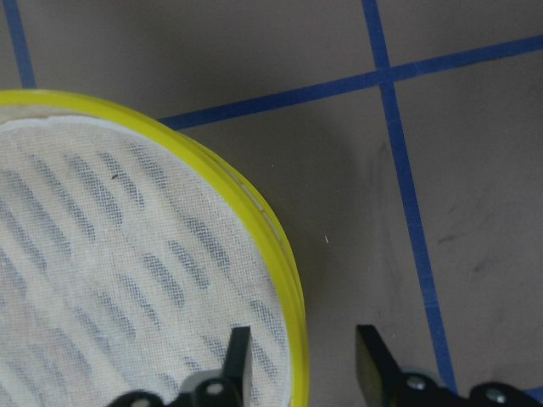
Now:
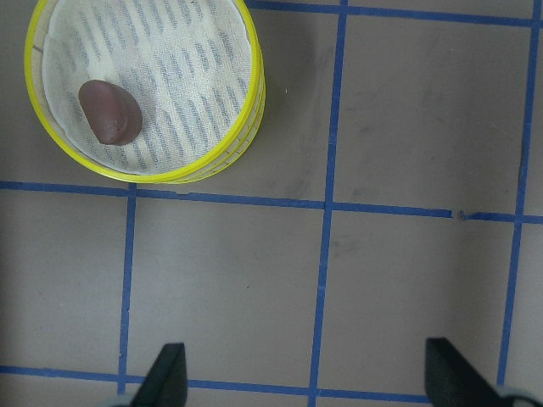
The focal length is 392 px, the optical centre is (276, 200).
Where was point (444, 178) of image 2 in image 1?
out of view
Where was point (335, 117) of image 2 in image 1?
[424, 260]
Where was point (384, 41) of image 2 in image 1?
[470, 107]
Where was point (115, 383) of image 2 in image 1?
out of view
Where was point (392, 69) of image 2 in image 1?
[497, 152]
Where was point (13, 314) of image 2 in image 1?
out of view
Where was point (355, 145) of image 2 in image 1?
[472, 297]
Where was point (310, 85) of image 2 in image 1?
[364, 219]
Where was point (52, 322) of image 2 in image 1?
out of view
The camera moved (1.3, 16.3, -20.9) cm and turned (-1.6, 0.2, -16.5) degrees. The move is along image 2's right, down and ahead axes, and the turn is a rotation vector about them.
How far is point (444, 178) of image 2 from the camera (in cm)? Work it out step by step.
Match in image 1: out of view, so can't triangulate
Depth ≈ 48.2 cm
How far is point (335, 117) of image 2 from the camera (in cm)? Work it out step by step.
Match in image 1: (424, 260)
Lens distortion: small
Without the rotation = (424, 260) rotated by (1.6, -0.2, 16.5) degrees = (400, 288)
Disparity in y = 288 − 117 = 171 px
Pixels from centre = 288 − 200 = 88 px
Depth = (focal length × move down − pixels from centre × move ahead) ÷ disparity = (392 × 16.3 − 88 × (-20.9)) ÷ 171 = (6389.6 − (-1839.2)) ÷ 171 = 8228.8 ÷ 171 = 48.1 cm
